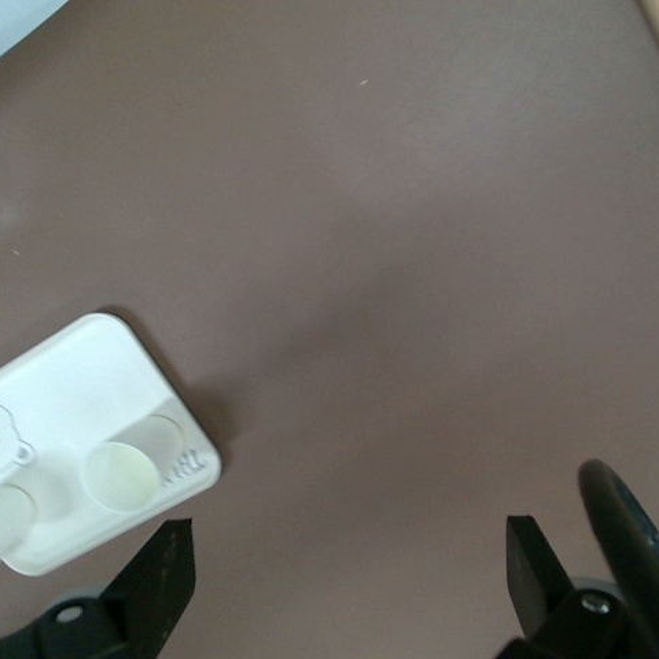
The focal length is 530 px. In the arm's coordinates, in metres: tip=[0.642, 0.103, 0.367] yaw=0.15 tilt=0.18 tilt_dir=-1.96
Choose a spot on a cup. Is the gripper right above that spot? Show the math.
Cup: at (126, 467)
Spot straight below the gripper: (403, 293)
Offset right in the picture ≈ -0.258 m
Offset up in the picture ≈ -0.150 m
Picture right, in the arm's axes = (cos(yaw), sin(yaw)) = (cos(0.15), sin(0.15)) = (0.989, 0.149)
Picture up, in the arm's axes = (-sin(yaw), cos(yaw)) = (-0.149, 0.989)
Move = offset right × picture right + offset up × picture up = -0.258 × (0.989, 0.149) + (-0.150) × (-0.149, 0.989) = (-0.233, -0.187) m
Target = tip + move = (0.642, 0.103) + (-0.233, -0.187) = (0.409, -0.084) m
Distance to move = √((-0.233)² + (-0.187)²) = 0.299 m
Lined up (within 0.02 m)? 0.299 ≥ 0.02, so no
